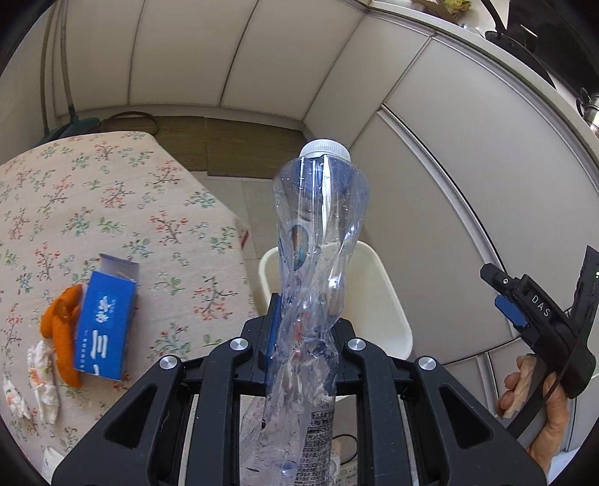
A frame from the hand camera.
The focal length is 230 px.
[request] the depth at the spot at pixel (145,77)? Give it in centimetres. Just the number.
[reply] 55.2
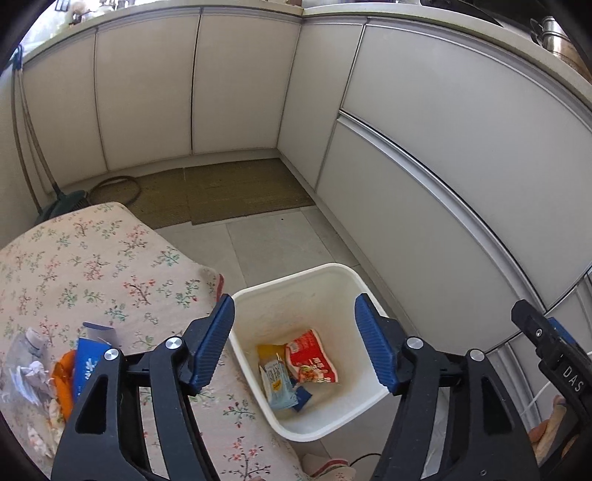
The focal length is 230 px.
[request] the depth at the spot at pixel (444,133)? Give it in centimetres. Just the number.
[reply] 35.1
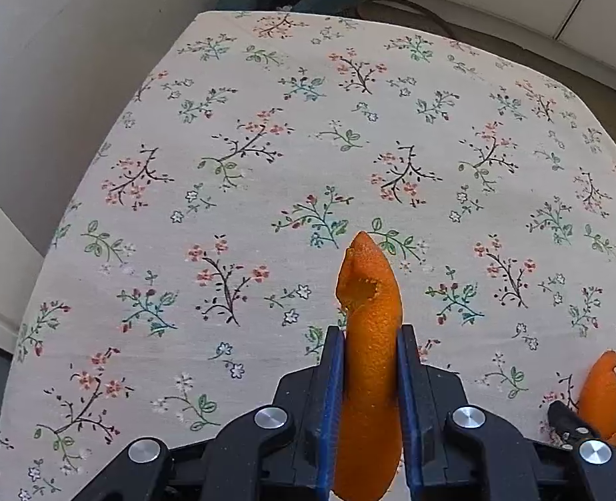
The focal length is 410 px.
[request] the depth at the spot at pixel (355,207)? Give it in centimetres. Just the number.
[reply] 29.3
